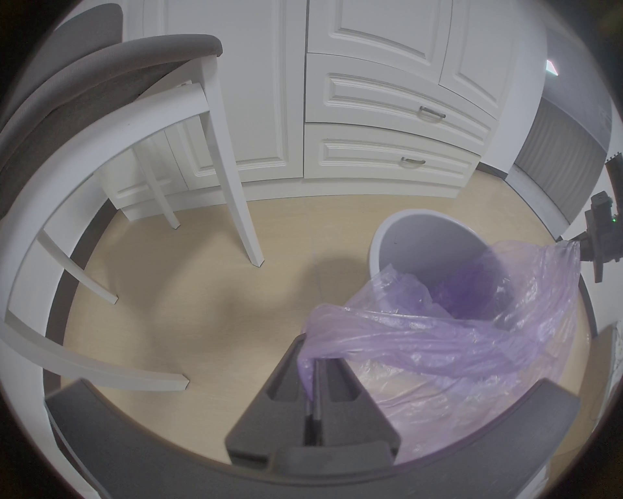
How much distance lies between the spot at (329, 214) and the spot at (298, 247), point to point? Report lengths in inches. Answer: ~6.7 inches
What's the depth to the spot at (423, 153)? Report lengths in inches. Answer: ~19.3 inches
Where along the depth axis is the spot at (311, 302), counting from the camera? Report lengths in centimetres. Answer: ~37.4 centimetres
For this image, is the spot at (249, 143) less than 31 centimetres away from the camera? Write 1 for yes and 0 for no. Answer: 0
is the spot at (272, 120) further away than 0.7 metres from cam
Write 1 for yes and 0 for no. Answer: 0
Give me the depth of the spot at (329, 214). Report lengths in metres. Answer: ~0.557 metres
